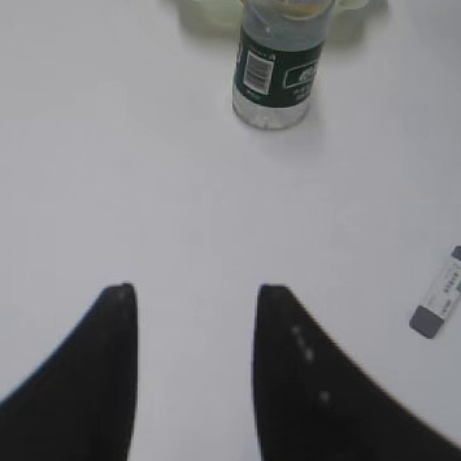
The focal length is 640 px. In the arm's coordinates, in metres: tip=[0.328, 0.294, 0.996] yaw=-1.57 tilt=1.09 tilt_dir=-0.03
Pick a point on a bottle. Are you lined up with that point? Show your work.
Bottle: at (288, 4)
Where the gripper would land if lowered vertically: below the picture
Offset right in the picture ≈ 0.069 m
Offset up in the picture ≈ 0.284 m
Picture right, in the arm's axes = (cos(yaw), sin(yaw)) = (cos(-1.57), sin(-1.57)) = (0.001, -1.000)
Picture up, in the arm's axes = (-sin(yaw), cos(yaw)) = (1.000, 0.001)
Move = offset right × picture right + offset up × picture up = 0.069 × (0.001, -1.000) + 0.284 × (1.000, 0.001) = (0.284, -0.069) m
New position = tip + move = (0.328, 0.294) + (0.284, -0.069) = (0.612, 0.225) m
Length of the move = √(0.284² + (-0.069)²) = 0.292 m
Lined up (within 0.02 m)? 0.292 ≥ 0.02, so no
